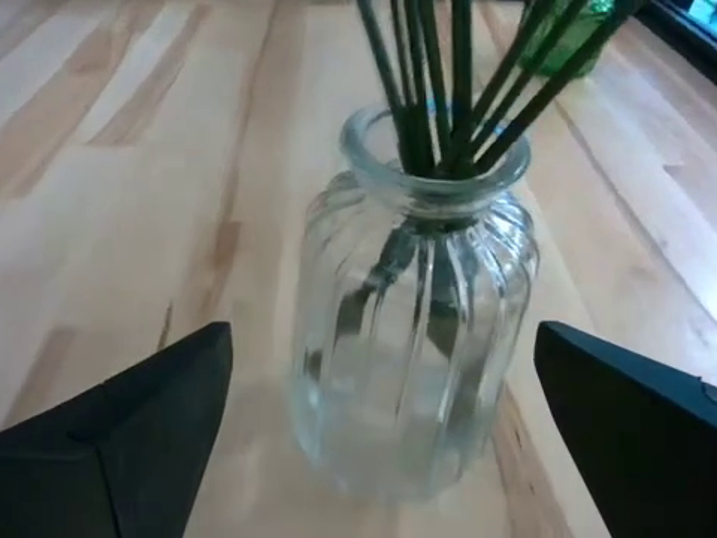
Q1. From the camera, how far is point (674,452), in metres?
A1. About 0.069 m

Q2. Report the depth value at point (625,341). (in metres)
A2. About 0.200 m

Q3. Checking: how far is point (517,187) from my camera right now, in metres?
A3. About 0.270 m

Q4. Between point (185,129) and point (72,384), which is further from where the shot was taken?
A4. Point (185,129)

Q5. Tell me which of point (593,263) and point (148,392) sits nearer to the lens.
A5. Point (148,392)

